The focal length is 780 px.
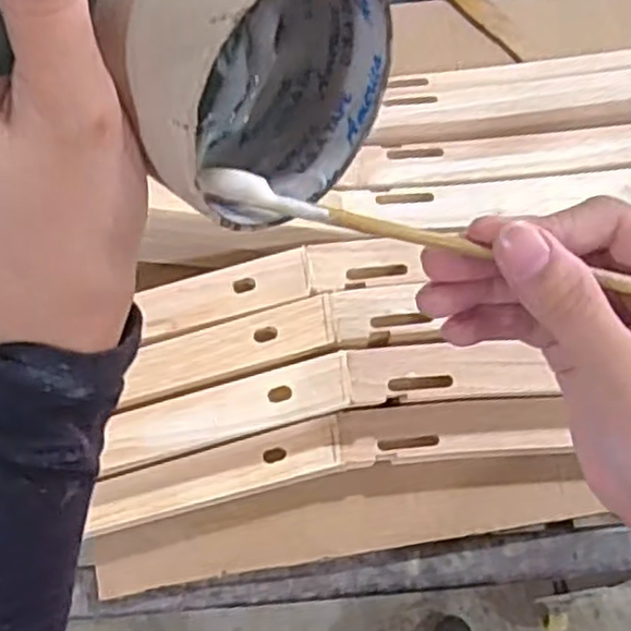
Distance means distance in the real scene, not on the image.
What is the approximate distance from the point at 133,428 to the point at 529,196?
38.3cm

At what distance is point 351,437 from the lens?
2.116 feet

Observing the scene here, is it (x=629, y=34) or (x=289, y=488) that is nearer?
(x=289, y=488)

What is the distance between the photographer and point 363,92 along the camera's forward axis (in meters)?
0.251

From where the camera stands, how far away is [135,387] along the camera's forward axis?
587 millimetres

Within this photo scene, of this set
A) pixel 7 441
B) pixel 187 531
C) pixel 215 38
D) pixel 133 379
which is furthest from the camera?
pixel 187 531

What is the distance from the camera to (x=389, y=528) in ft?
2.230

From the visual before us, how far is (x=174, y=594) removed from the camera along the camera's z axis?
669 millimetres

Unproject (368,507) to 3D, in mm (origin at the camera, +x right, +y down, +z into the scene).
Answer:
(47, 168, 682)

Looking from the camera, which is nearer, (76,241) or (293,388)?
(76,241)

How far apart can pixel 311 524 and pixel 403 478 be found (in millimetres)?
89

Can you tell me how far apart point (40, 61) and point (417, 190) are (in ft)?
1.692

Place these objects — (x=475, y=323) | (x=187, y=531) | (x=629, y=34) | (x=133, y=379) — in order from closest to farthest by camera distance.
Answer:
(x=475, y=323) → (x=133, y=379) → (x=187, y=531) → (x=629, y=34)

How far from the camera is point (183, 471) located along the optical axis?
650 mm

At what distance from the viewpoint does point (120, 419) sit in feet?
1.898

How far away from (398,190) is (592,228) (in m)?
0.439

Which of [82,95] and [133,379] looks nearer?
[82,95]

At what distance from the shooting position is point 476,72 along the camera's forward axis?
80.6cm

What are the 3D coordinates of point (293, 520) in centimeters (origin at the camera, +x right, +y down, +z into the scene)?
(-1.9, 17.7, 67.6)

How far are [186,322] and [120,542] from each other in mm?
195

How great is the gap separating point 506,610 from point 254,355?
0.918 m

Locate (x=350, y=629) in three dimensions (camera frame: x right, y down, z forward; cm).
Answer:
(5.9, 52.9, 131.7)

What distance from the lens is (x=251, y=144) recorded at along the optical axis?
0.268 metres
